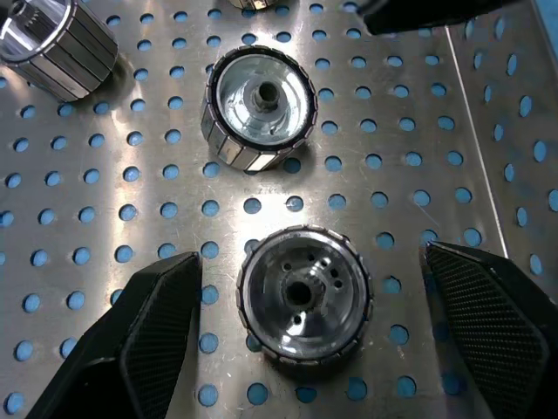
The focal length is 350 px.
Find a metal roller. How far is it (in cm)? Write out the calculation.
Location: (260, 102)
Opposite edges: (246, 169), (273, 49)
Span in the image = √((273 − 246)² + (169 − 49)²) = 123 px
Real span ≈ 4.1 cm
Distance from the camera = focal length × real span / span in the image = 350 × 4.1 / 123 = 11.7 cm
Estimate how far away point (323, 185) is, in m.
0.12
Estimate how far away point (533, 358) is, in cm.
6.2
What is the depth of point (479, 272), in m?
0.08
